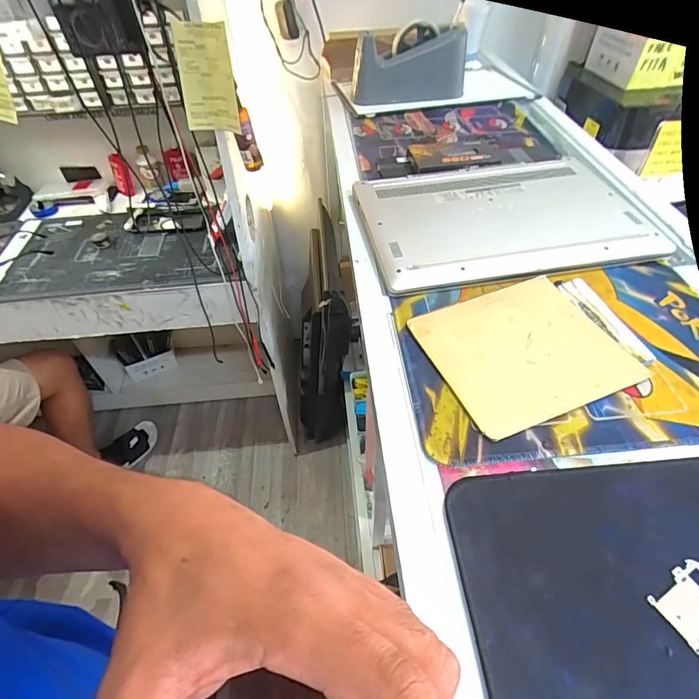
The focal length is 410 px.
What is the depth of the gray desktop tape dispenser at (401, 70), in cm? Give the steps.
Edges: (353, 72), (465, 62)
Real size ~ 20.4 cm
Size in the image = sqrt((465 - 353)**2 + (72 - 62)**2) = 112 px
Distance = focal length * real size / size in the image = 410 * 20.4 / 112 = 74.7 cm
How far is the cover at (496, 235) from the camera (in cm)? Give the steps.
Edges: (370, 245), (637, 208)
Real size ~ 31.6 cm
Size in the image = sqrt((637 - 370)**2 + (245 - 208)**2) = 270 px
Distance = focal length * real size / size in the image = 410 * 31.6 / 270 = 48.0 cm
